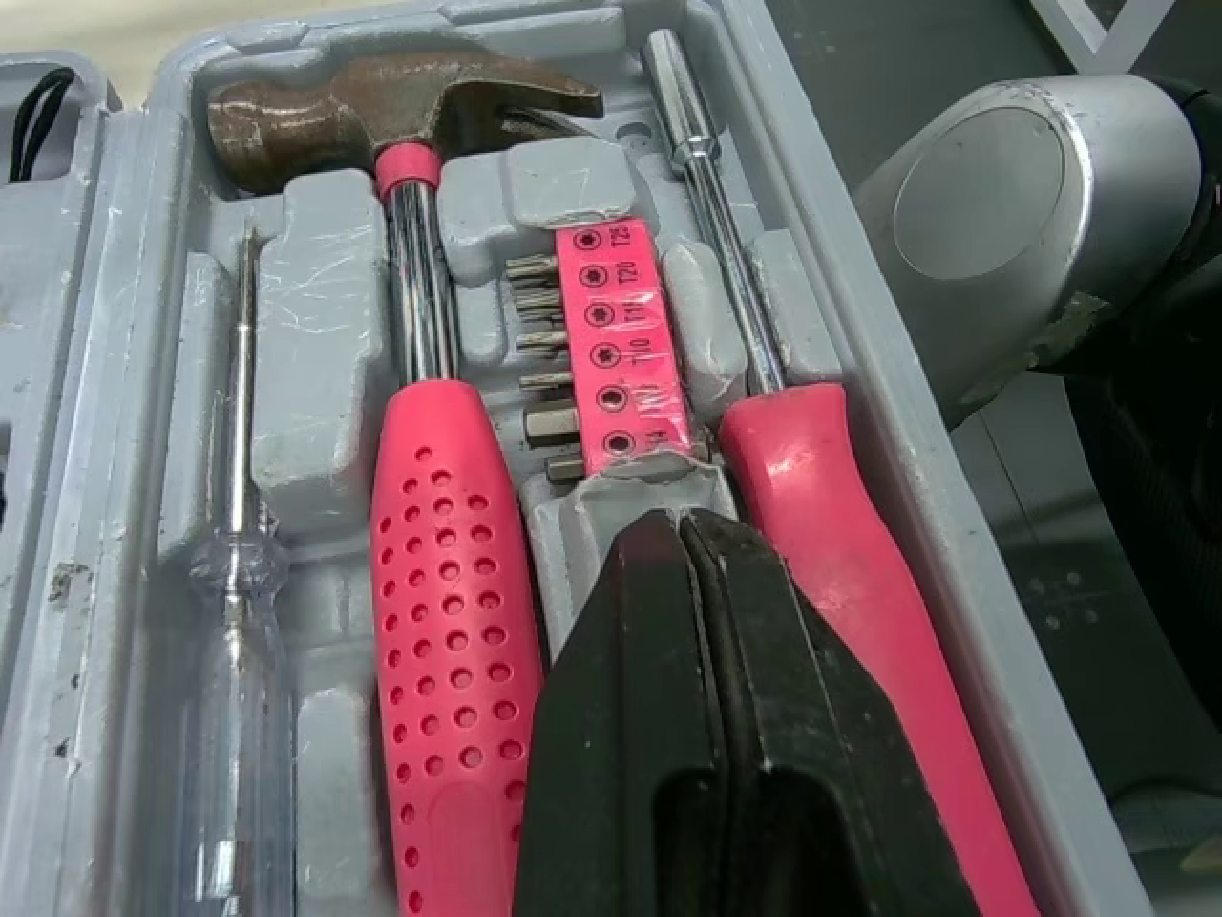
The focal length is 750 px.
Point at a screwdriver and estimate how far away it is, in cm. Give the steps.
Location: (787, 447)
Edge pixels: (749, 509), (856, 469)
Size in the image = √((856 − 749)² + (509 − 469)²) = 114 px
True size ≈ 1.6 cm
Depth = focal length × true size / size in the image = 750 × 1.6 / 114 = 10.5 cm
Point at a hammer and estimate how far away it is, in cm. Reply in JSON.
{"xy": [461, 673], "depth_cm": 9.3}
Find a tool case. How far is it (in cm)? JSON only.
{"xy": [121, 237], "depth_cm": 12.0}
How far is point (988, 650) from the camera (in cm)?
9.4
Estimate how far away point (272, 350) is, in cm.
11.5
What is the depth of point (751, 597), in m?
0.073
